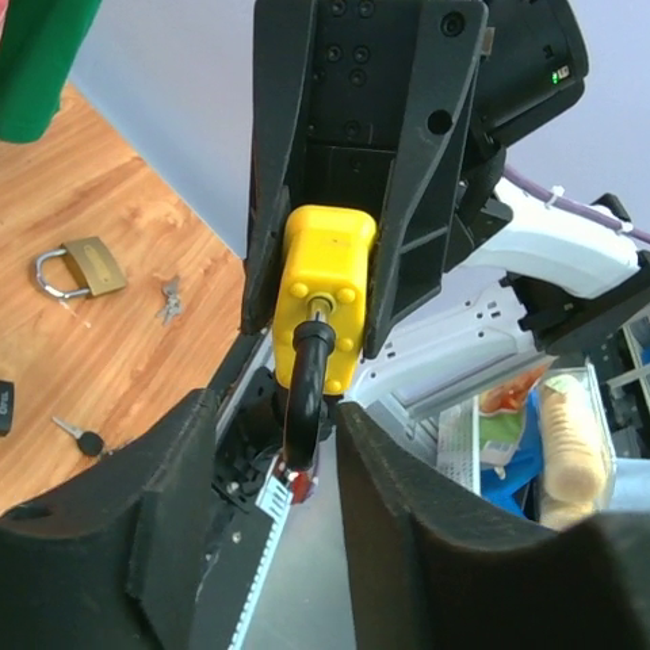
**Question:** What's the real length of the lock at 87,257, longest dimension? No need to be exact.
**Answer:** around 0.09 meters

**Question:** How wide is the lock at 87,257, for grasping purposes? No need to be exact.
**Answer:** roughly 0.06 meters

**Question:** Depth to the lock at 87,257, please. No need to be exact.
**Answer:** 0.63 meters, roughly.

